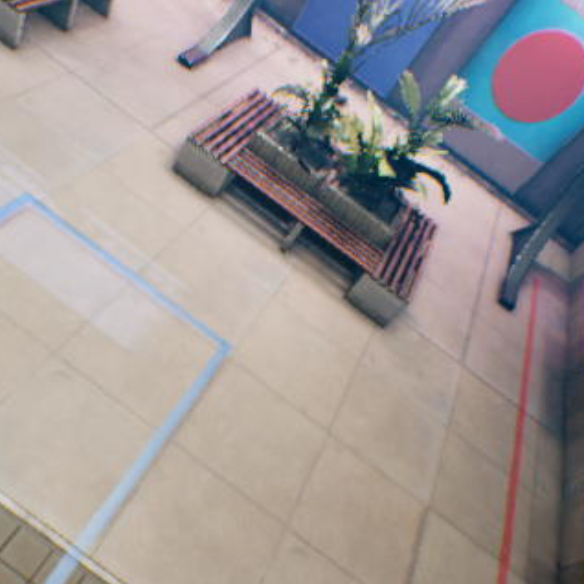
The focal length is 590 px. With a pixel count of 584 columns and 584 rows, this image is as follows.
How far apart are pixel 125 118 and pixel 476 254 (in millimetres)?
7163

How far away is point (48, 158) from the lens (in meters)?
7.68

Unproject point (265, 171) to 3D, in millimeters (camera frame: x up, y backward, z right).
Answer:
(1714, -9059, -454)

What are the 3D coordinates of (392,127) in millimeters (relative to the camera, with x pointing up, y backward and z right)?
(3554, -14455, 2092)

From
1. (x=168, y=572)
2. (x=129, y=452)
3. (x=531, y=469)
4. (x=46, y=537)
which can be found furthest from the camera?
(x=531, y=469)

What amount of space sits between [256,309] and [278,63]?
754 cm

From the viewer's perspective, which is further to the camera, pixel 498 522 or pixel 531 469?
pixel 531 469

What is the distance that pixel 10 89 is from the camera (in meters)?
8.20

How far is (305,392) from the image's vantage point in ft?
24.2

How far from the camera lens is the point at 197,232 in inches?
327

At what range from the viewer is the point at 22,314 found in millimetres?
5851

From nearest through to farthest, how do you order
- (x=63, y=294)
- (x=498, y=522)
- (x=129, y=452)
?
(x=129, y=452)
(x=63, y=294)
(x=498, y=522)

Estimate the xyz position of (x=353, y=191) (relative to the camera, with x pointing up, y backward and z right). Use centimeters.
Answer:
(145, -954, 85)

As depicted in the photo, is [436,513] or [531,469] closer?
[436,513]

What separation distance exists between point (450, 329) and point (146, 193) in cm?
534

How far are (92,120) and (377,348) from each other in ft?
17.5

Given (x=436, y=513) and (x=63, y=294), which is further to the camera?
(x=436, y=513)

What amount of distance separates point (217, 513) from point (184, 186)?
5.06 meters

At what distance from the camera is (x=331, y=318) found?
28.4 ft

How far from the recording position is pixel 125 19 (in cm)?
1129

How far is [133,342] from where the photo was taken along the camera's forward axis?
6.41 m

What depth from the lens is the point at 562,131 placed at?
1379cm

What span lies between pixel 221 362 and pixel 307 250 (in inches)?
122
